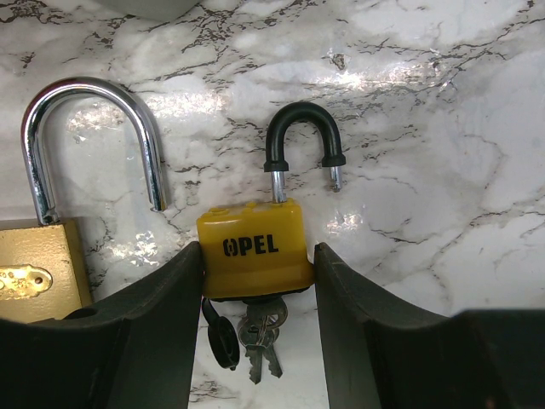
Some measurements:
sensor-to-point at <250, 93> distance	15 centimeters
the point at <100, 53> distance from viewpoint	14 centimeters
estimated 3D distance, the point at <163, 306> to the point at <31, 102>	11 centimeters
d(the point at <250, 93>, the point at <261, 67>)	1 centimeter
depth reading for the point at <261, 67>	14 centimeters
the point at <31, 102> observed depth	14 centimeters
depth separation the point at <163, 306> to the point at <26, 252>	6 centimeters
depth to the point at <347, 179>	16 centimeters
